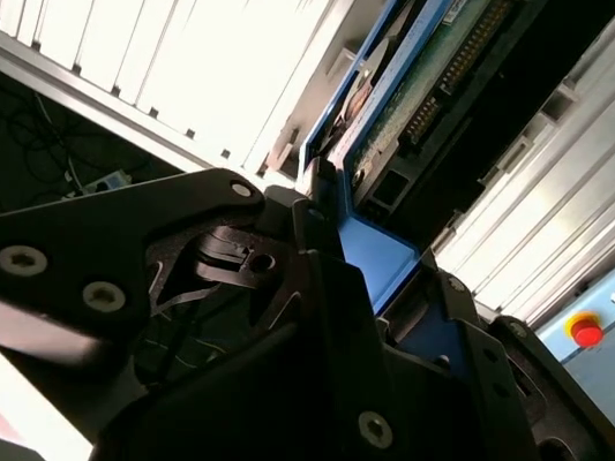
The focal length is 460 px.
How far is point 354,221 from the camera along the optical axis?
12.8cm

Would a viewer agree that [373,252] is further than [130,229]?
Yes

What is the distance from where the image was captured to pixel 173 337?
5.262 ft

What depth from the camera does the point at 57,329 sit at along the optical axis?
0.06 m

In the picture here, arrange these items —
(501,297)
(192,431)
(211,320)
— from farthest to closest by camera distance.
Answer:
(211,320) → (501,297) → (192,431)

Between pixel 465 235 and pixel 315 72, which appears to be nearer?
pixel 315 72

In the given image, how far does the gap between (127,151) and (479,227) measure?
116.6 cm

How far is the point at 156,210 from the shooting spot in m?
0.09

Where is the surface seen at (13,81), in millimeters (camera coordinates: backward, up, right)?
(-1302, 419, -824)

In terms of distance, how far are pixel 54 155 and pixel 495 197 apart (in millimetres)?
1343

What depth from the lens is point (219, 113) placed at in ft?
1.48

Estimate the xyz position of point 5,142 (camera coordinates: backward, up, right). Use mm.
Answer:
(-1384, 263, -902)

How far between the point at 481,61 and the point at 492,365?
7.6 cm

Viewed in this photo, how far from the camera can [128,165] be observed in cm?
139.2

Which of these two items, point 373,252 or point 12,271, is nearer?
point 12,271

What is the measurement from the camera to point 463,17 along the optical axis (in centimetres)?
12.4

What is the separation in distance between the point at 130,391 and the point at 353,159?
11.4 centimetres

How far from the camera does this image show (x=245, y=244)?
10.9 cm

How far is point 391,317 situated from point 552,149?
0.39 m

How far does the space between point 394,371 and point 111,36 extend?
0.44m

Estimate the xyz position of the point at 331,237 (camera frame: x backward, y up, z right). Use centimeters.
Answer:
(-11.2, -0.2, 0.6)

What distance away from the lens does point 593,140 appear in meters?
0.43

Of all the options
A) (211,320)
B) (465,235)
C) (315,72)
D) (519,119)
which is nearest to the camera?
(519,119)
